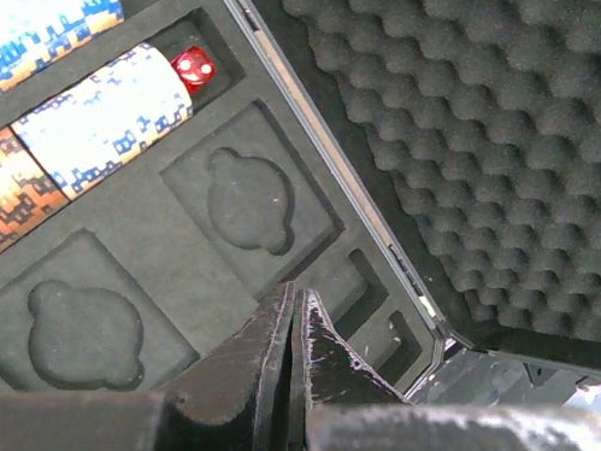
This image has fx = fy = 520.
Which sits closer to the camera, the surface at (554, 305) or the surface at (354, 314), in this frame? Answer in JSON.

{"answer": "surface at (554, 305)"}

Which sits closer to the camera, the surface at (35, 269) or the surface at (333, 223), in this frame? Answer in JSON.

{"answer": "surface at (35, 269)"}

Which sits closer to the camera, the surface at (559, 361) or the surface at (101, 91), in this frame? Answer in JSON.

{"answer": "surface at (101, 91)"}

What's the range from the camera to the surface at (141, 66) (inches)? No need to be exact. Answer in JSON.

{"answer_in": 9}

